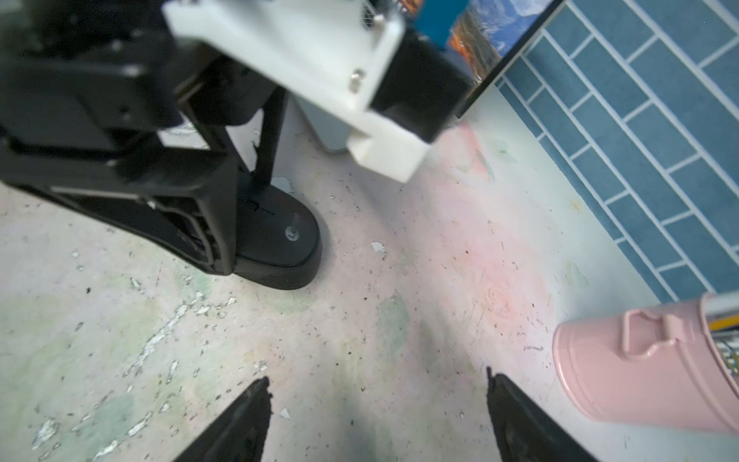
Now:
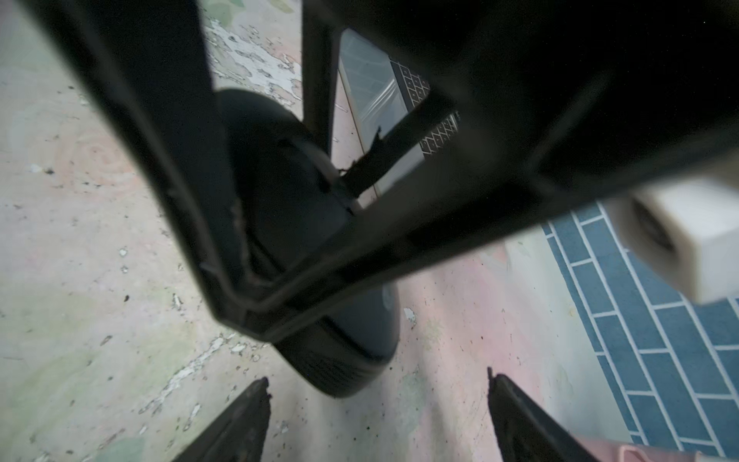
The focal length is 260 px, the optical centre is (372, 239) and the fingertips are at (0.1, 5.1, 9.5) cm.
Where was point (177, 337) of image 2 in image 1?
[142, 312]
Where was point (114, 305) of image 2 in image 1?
[79, 298]
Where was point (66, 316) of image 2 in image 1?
[39, 315]
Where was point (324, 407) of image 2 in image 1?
[300, 343]
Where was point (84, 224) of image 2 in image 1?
[35, 239]
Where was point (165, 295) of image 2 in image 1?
[123, 281]
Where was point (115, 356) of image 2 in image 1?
[90, 337]
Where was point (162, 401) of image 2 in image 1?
[141, 364]
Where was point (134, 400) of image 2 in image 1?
[116, 368]
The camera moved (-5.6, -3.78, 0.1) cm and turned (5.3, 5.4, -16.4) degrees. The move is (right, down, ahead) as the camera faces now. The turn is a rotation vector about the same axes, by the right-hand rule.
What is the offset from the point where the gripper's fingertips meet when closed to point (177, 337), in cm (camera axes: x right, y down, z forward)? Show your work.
Same point in image 1: (142, 312)
Lens distortion: small
With the camera's turn undone = (142, 312) rotated by (-5.3, -5.4, 16.4) degrees = (72, 266)
Shift in x = 72 - 177 = -105 px
Pixels from centre = 72 - 372 = -300 px
Depth = (focal length · move right - pixels from centre · move ahead) / shift = (260 · (-5.6) - (-300) · 0.1) / (-105) = (-1456 - (-30)) / (-105) = -1426 / (-105) = 13.6 cm
Right of the camera ≈ -10.3 cm
Down from the camera ≈ 4.8 cm
Offset = (right, down, depth) - fingertips = (-10.3, 4.8, 13.6) - (0.1, 5.1, 9.5) = (-10.4, -0.3, 4.1) cm
Between the fingers? no
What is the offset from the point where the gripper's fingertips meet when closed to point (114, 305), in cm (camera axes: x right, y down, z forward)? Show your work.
Same point in image 1: (79, 298)
Lens distortion: small
With the camera's turn undone = (79, 298) rotated by (-5.3, -5.4, 16.4) degrees = (3, 231)
Shift in x = 3 - 114 = -111 px
Pixels from centre = 3 - 372 = -369 px
Depth = (focal length · move right - pixels from centre · move ahead) / shift = (260 · (-5.6) - (-369) · 0.1) / (-111) = (-1456 - (-36.9)) / (-111) = -1419.1 / (-111) = 12.8 cm
Right of the camera ≈ -12.8 cm
Down from the camera ≈ 3.0 cm
Offset = (right, down, depth) - fingertips = (-12.8, 3.0, 12.8) - (0.1, 5.1, 9.5) = (-12.9, -2.1, 3.3) cm
Between the fingers? no
